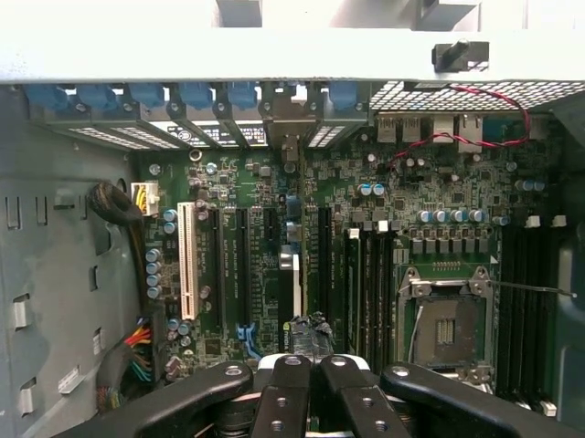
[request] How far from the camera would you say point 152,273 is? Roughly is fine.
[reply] 27 centimetres
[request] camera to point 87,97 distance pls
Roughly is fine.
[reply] 15 centimetres
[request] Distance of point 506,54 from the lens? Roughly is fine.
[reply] 12 centimetres
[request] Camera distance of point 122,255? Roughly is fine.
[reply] 25 centimetres
